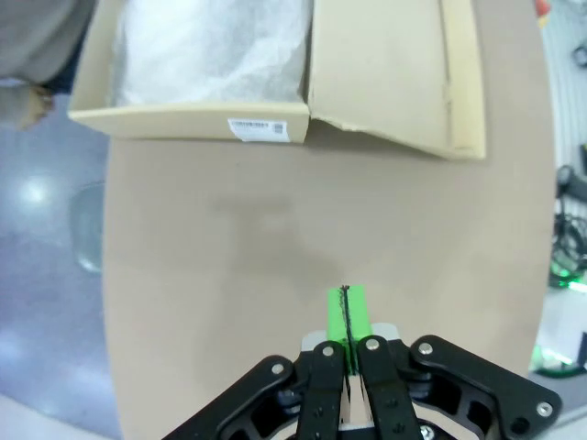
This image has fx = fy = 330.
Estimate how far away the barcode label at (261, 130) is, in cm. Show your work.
Real span ≈ 5.1 cm
Edge pixels: (230, 129), (287, 131)
Span in pixels = √((287 - 230)² + (131 - 129)²) = 57 px
Depth = focal length × real span / span in pixels = 330 × 5.1 / 57 = 29.5 cm
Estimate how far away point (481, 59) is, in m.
0.360
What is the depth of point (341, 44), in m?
0.248
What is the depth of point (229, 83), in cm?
26.8
